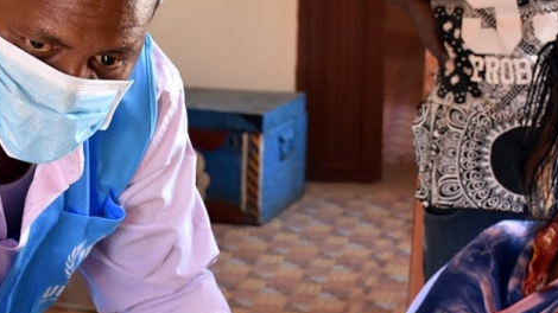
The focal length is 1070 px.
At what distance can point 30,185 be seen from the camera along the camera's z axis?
3.67 ft

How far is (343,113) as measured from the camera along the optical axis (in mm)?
4535

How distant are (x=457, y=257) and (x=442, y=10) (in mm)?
446

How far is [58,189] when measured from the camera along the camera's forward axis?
43.1 inches

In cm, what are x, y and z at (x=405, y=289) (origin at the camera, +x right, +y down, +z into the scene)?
(40, 42, 341)

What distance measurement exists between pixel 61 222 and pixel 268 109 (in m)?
2.88

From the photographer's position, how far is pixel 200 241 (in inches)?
50.4

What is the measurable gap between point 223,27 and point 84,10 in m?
3.62

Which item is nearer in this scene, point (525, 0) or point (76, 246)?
point (76, 246)

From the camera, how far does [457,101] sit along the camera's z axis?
5.50 ft

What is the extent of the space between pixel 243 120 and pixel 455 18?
2.32 meters

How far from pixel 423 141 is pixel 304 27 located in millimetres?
2760

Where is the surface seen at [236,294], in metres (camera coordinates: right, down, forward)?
(-0.13, 0.43, 3.34)

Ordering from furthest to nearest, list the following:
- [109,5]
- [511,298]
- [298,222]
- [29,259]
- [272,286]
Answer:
[298,222], [272,286], [511,298], [29,259], [109,5]

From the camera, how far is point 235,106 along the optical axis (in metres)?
4.07

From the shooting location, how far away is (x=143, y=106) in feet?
3.78

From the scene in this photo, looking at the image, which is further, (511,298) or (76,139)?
(511,298)

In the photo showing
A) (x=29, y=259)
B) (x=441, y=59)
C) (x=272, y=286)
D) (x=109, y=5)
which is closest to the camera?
(x=109, y=5)

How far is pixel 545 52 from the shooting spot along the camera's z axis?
145 cm

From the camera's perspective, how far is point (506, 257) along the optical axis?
140 centimetres

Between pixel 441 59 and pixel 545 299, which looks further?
pixel 441 59

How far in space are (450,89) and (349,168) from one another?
2976 millimetres

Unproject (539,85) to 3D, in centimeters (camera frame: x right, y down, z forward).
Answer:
(34, -9, 143)
